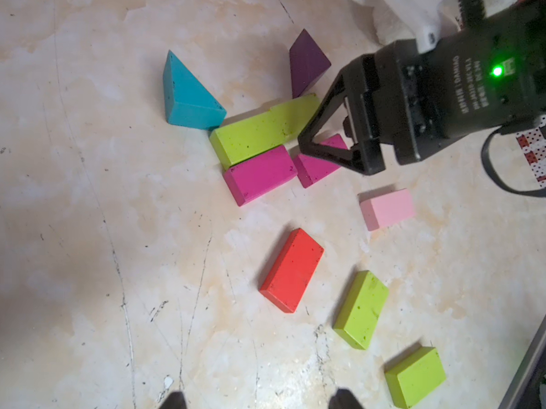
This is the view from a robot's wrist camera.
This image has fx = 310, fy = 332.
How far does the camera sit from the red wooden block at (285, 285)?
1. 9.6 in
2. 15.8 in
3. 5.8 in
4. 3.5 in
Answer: 1
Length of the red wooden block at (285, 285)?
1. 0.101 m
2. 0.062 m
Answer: 2
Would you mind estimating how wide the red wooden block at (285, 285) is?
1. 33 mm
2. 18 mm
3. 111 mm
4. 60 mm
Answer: 1
